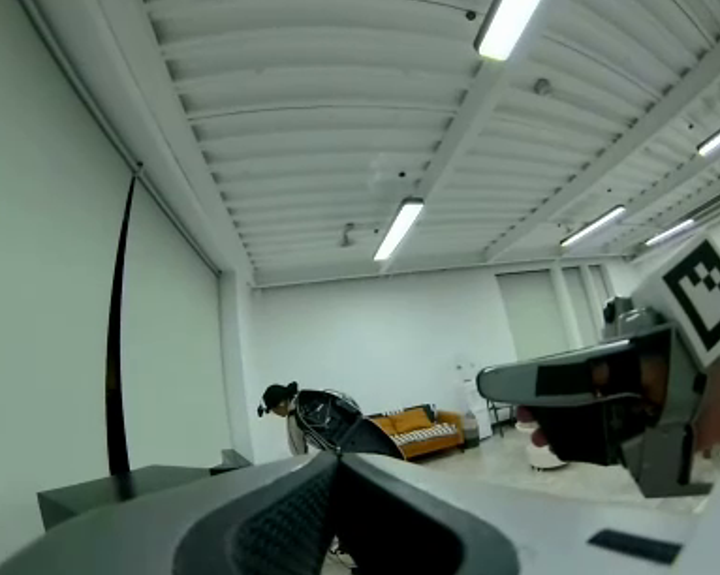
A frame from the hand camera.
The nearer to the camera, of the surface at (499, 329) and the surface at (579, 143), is the surface at (579, 143).
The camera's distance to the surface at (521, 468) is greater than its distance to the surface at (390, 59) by 3.0 ft.
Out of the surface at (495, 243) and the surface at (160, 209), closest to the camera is the surface at (160, 209).
